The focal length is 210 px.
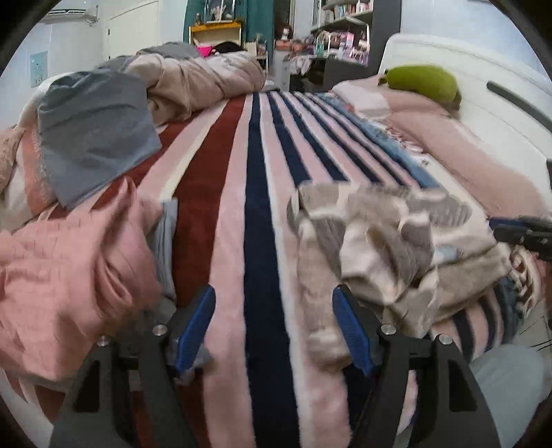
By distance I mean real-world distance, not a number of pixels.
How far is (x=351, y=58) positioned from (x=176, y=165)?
5.127ft

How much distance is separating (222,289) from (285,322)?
63mm

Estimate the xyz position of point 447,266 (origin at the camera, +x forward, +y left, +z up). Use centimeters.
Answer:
(14.5, -16.0, -3.2)

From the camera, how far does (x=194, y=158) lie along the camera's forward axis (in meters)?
0.373

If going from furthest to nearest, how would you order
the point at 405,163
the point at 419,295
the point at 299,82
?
the point at 299,82 → the point at 405,163 → the point at 419,295

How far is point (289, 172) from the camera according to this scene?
1.128 feet

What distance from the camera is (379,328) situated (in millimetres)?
72

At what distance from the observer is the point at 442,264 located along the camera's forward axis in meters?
0.147

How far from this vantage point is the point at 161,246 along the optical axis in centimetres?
17.7

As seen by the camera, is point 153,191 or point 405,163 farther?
point 405,163

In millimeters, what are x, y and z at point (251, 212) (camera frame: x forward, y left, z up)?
(260, 28, 24)

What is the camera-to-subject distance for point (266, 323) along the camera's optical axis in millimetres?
159

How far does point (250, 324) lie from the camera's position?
0.158 metres

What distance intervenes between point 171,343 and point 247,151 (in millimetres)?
393

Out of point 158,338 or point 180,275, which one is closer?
point 158,338

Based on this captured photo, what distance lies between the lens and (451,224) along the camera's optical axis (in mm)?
186

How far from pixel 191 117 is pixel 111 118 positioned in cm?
37.4
